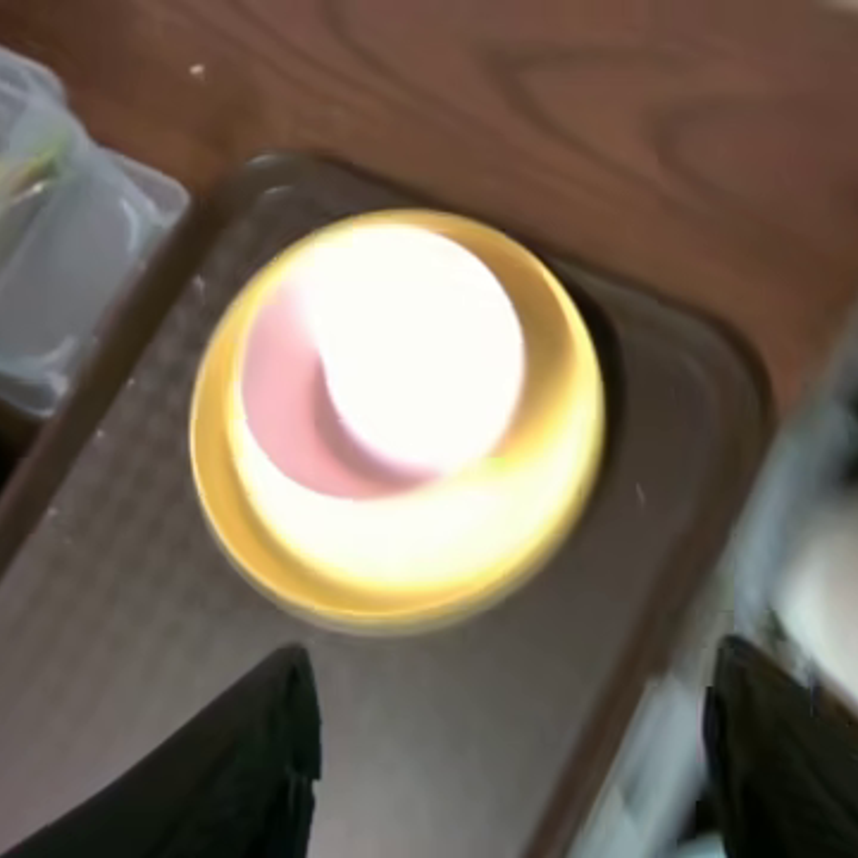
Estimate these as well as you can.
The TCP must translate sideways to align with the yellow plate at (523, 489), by 0.009 m right.
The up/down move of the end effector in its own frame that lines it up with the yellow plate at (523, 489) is 0.094 m down.
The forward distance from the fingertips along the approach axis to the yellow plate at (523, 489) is 0.224 m.
